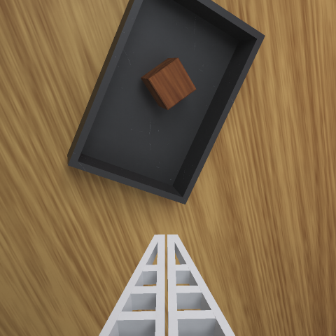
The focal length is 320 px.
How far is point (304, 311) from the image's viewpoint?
54.4 cm

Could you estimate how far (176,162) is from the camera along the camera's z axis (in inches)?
15.35

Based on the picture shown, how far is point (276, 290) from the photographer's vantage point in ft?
1.671

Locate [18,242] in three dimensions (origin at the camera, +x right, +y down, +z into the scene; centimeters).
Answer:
(-16.7, 8.2, 36.4)

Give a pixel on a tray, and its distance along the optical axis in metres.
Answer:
(133, 116), 0.358 metres

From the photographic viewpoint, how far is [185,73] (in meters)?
0.323

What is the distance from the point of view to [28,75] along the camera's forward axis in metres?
0.319

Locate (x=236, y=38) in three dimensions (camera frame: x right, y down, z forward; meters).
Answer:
(0.077, -0.146, 0.362)

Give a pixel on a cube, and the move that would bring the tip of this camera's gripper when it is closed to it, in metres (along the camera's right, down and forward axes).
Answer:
[168,82], offset (0.002, -0.112, 0.195)

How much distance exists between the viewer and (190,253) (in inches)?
17.26

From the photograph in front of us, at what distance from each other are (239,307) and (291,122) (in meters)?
0.289

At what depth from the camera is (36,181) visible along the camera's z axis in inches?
13.82

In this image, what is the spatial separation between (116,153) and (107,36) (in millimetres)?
122

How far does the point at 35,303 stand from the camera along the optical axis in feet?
1.289

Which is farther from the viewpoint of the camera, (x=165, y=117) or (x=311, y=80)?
(x=311, y=80)

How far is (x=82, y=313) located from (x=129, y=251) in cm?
10.0

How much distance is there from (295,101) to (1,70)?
0.341 metres

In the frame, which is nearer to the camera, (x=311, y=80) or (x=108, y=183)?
(x=108, y=183)
